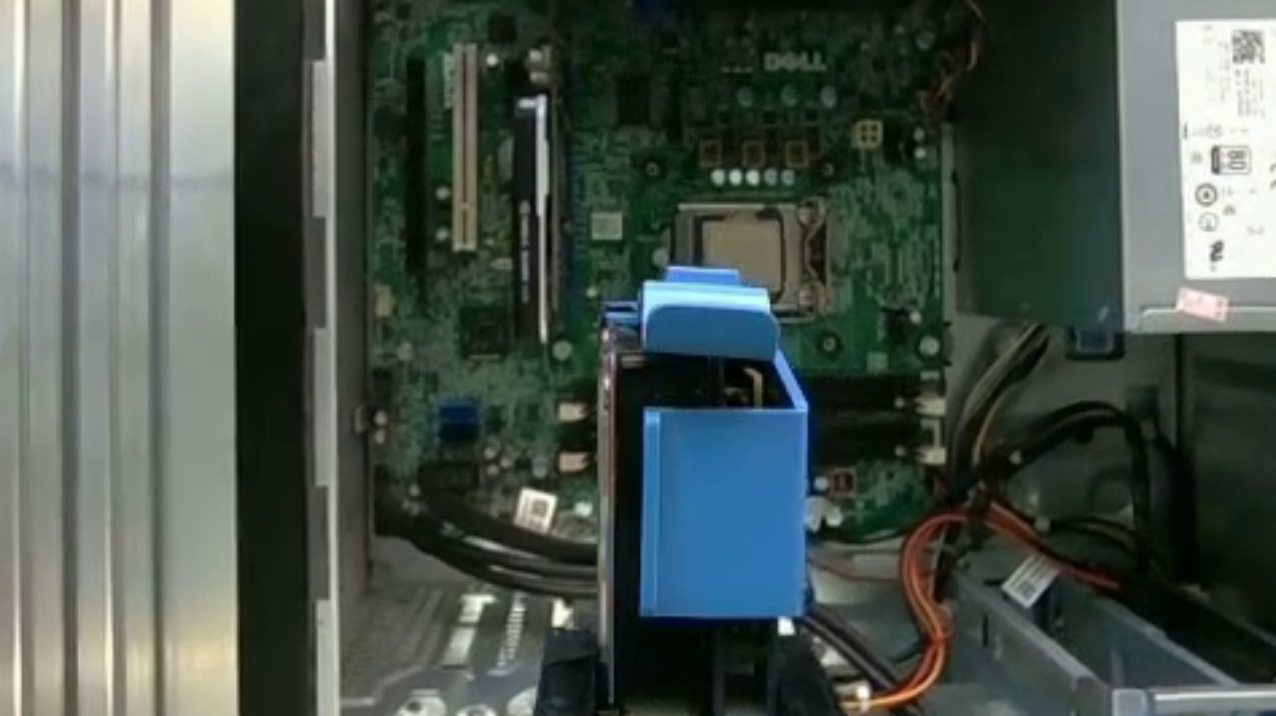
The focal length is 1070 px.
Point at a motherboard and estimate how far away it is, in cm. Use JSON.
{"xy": [526, 192], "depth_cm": 38.2}
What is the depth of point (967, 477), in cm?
43.8
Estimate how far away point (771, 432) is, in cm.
12.3
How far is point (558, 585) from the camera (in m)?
0.377
